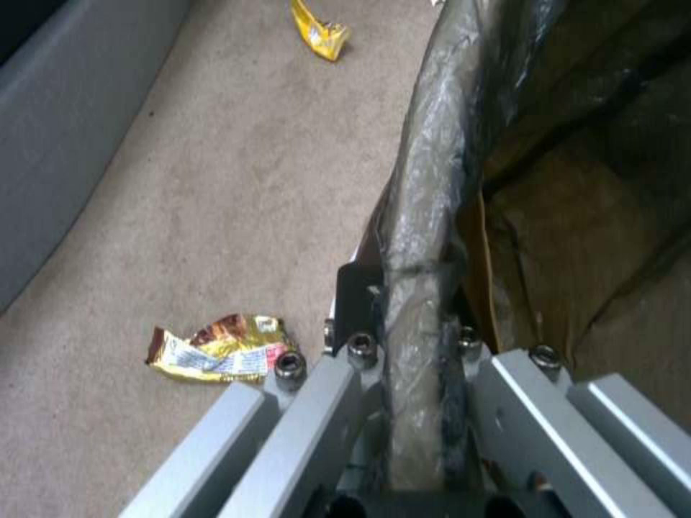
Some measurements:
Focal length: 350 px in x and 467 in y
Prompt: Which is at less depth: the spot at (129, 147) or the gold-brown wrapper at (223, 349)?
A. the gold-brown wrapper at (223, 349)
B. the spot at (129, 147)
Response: A

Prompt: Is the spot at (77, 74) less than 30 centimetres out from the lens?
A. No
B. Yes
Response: A

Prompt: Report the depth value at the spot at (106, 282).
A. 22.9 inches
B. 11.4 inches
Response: A

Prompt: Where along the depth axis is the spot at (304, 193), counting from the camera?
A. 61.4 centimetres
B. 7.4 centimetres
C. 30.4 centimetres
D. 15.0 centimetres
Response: A

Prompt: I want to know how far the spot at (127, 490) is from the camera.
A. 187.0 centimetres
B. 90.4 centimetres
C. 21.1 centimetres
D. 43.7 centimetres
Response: D

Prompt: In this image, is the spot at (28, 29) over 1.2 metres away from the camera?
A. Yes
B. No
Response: B

